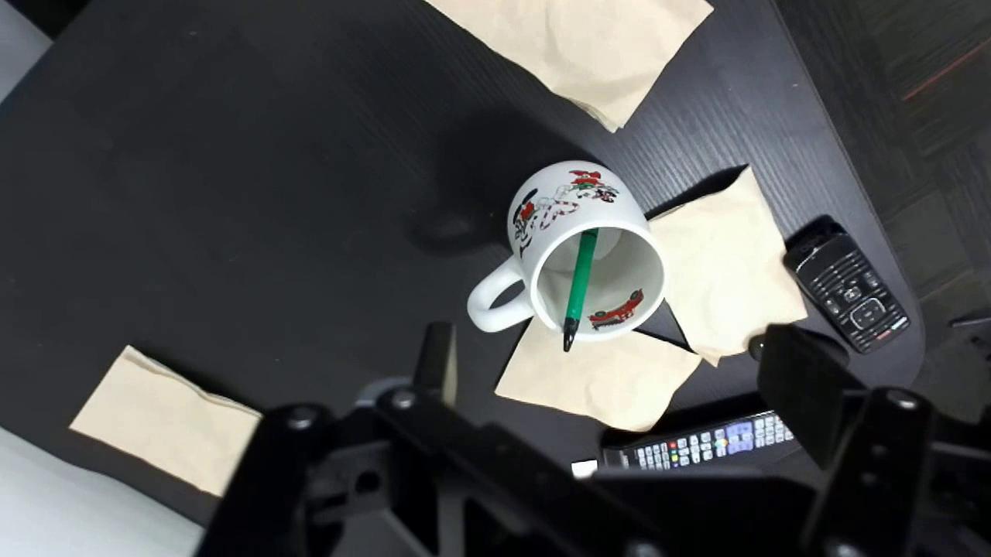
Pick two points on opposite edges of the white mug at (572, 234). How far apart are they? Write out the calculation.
Physical size ≈ 11.5 cm
Opposite edges: (563, 322), (581, 161)
Size in pixels = √((581 - 563)² + (322 - 161)²) = 162 px
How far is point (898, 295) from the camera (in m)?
0.508
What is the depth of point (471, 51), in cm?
38.2
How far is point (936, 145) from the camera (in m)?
1.403
